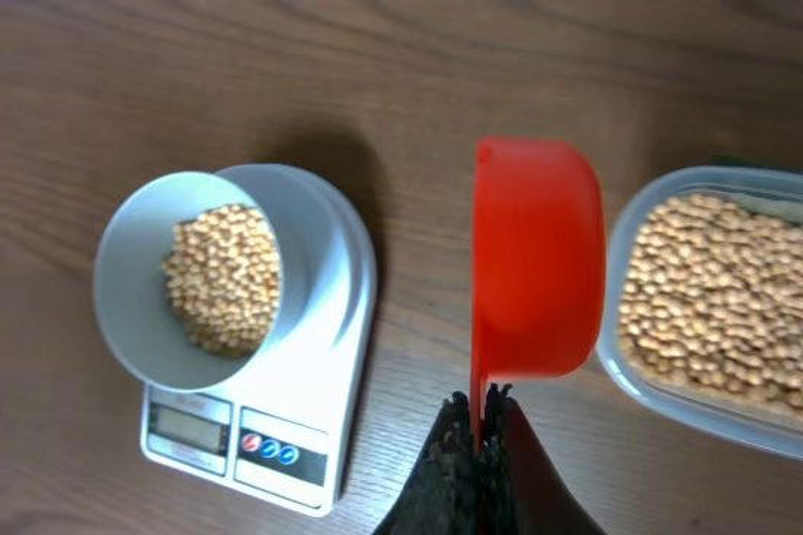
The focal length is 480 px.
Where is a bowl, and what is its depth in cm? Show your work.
Pixel: (140, 327)
Endpoints: (131, 194), (251, 361)
Size in the image = √((251 − 131)² + (361 − 194)²) = 206 px
Physical size ≈ 11.5 cm
Distance = focal length × physical size / size in the image = 480 × 11.5 / 206 = 26.8 cm
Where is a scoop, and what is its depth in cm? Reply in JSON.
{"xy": [537, 198], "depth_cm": 9.5}
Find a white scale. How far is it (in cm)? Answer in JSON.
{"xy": [253, 433], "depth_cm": 32.1}
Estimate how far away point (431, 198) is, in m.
0.32
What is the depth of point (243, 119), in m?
0.35
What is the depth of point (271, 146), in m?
0.34
